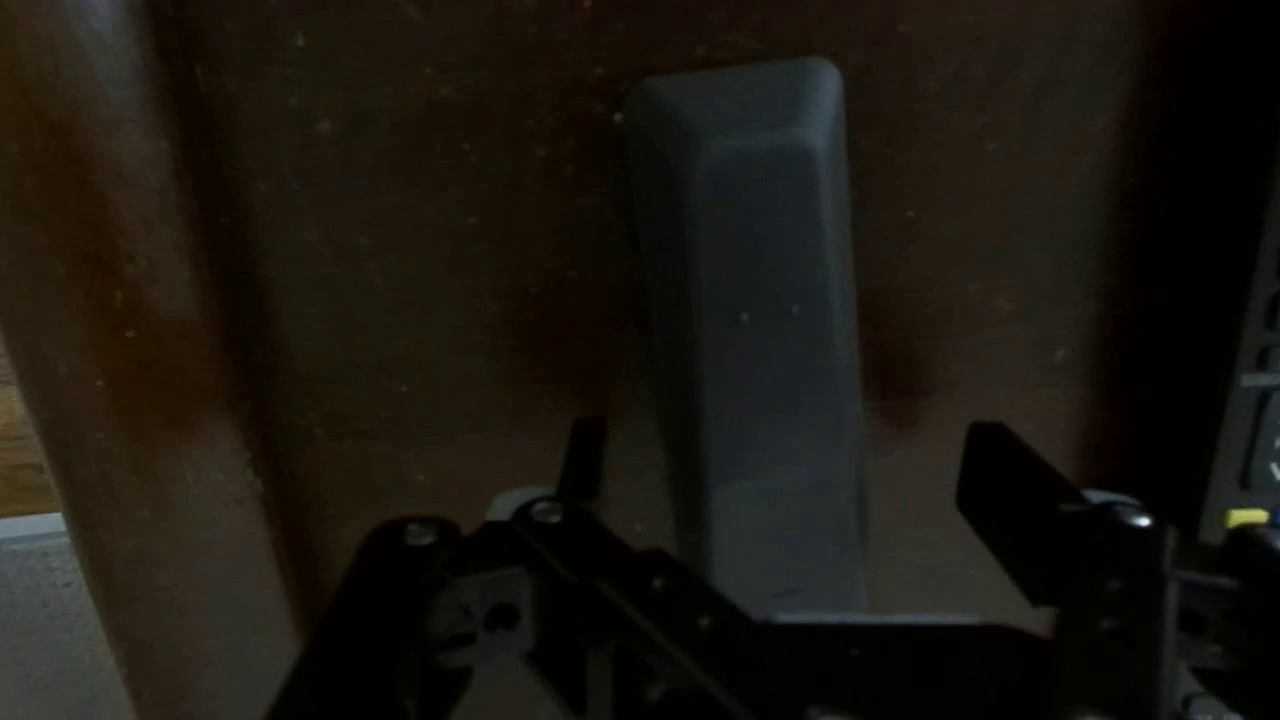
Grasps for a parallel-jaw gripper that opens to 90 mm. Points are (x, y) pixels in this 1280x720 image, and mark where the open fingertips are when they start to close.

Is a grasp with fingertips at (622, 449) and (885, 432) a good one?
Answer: Yes

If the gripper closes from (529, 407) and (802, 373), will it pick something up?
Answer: No

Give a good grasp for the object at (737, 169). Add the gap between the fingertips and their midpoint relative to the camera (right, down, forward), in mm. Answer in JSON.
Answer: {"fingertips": [[604, 369], [881, 339]], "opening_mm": 63, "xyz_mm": [22, -2, 166]}

